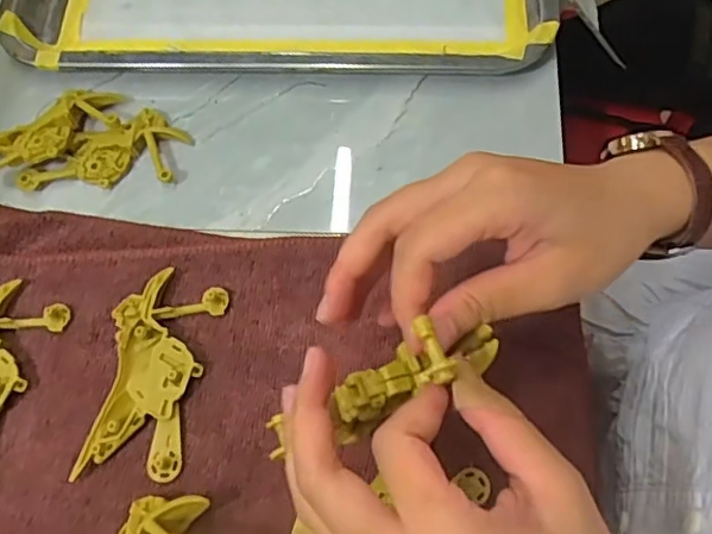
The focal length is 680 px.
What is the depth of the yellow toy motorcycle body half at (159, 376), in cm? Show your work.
Opposite edges: (162, 269), (105, 462)
Actual span ≈ 10.1 cm
Apparent span = √((162 − 105)² + (462 − 269)²) = 201 px
Distance = focal length × actual span ÷ apparent span = 680 × 10.1 ÷ 201 = 34.2 cm
